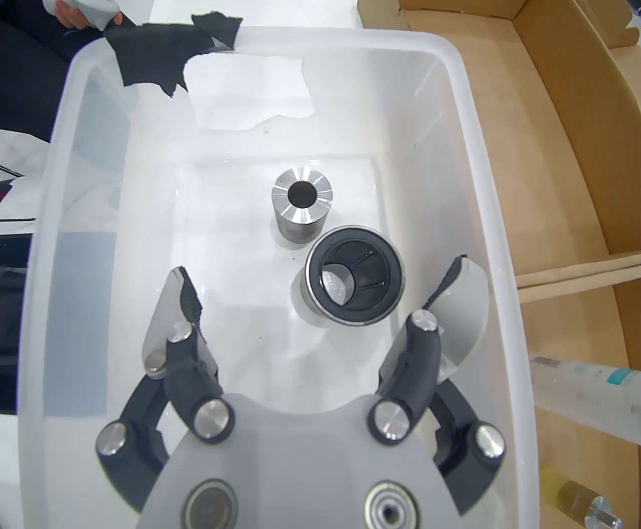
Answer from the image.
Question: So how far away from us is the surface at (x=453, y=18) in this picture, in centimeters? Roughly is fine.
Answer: 26

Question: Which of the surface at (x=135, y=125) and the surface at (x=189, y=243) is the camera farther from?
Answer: surface at (x=189, y=243)

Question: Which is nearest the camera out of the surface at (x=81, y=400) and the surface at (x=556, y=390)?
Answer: surface at (x=81, y=400)

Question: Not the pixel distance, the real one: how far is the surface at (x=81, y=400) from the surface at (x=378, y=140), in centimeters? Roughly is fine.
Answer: 24

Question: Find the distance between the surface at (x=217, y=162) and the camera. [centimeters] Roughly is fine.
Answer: 20

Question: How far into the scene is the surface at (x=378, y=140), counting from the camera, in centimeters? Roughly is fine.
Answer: 19

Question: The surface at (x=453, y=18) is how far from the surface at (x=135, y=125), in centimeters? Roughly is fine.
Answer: 36

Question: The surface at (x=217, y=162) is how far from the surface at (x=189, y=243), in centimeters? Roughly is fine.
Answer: 7

